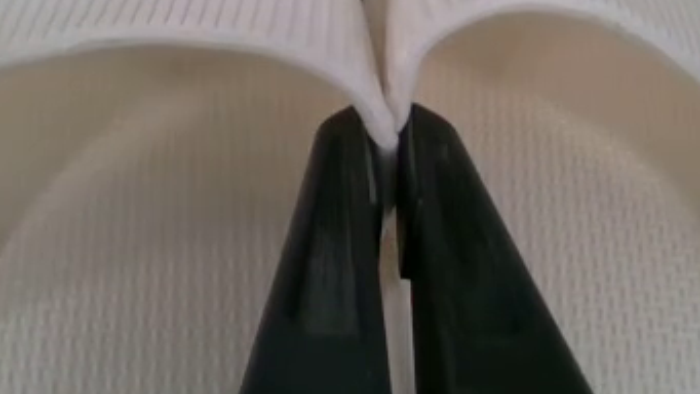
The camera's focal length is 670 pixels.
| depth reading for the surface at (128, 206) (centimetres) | 18.1 |
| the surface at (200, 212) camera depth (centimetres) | 17.8 |
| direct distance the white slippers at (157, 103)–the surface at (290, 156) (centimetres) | 4.1 |
